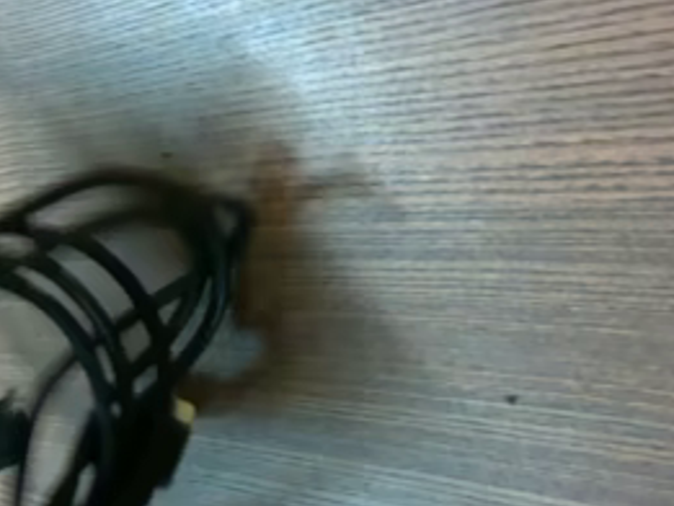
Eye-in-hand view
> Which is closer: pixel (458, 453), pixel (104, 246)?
Pixel (458, 453) is nearer the lens.
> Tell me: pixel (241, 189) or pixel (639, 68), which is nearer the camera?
Pixel (639, 68).
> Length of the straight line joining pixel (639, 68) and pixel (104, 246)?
I'd say 18.0cm.
